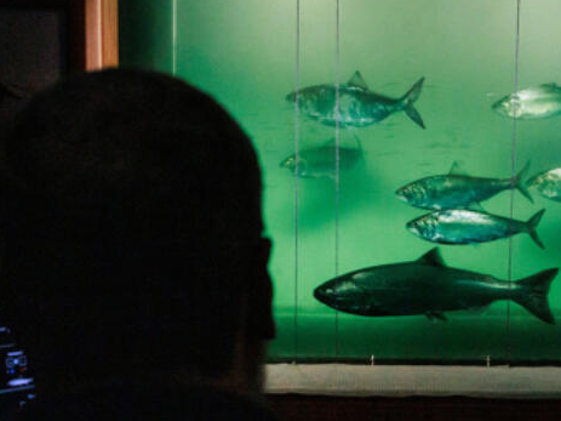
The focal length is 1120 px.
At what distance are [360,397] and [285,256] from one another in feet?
1.95

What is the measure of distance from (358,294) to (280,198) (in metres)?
0.46

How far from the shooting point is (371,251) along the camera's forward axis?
3773 millimetres

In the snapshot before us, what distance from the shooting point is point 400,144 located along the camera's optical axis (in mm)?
3741

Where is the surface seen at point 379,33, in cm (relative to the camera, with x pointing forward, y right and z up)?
(374, 33, 58)

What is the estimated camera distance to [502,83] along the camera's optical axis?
3.71m

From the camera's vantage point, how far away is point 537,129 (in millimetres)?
3709

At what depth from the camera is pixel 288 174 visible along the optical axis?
12.3 ft

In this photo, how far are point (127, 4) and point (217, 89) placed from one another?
391mm

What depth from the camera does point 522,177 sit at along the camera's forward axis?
12.0 feet

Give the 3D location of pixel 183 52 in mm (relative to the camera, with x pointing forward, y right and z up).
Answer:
(3810, -312, 513)

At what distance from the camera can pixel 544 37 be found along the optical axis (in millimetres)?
3702

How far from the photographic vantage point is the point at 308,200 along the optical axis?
12.4 feet

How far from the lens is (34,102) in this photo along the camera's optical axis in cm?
90

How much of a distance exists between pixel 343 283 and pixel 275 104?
2.12ft

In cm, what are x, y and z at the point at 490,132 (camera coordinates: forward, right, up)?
(372, 70, 26)

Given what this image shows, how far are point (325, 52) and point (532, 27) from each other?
69cm
